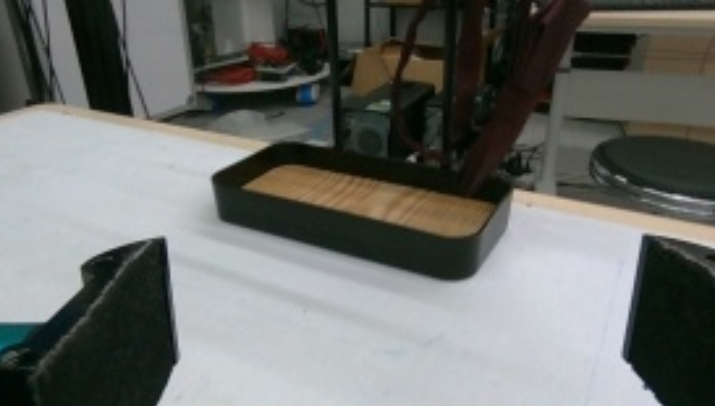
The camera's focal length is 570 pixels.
(1) Depth reading at the spot at pixel (x=514, y=218), in m? Leave out the unit.
Solution: 0.410
(2) the depth at the spot at pixel (x=375, y=3), in m? Leave out the unit.
Solution: 3.147
(3) Who's closer to the camera, the spot at pixel (x=409, y=179) or the spot at pixel (x=326, y=292)?
Solution: spot at pixel (x=326, y=292)
(4) The spot at pixel (x=341, y=263) is how far from the camera, in m? Leave out the unit.
Solution: 0.358
(5) Estimate the camera's range to the spot at pixel (x=145, y=92). Use m. Leave out the unit.
Solution: 2.361
(6) What distance separates the spot at pixel (x=98, y=195) from the camera, in m? Leave out the unit.
Solution: 0.458
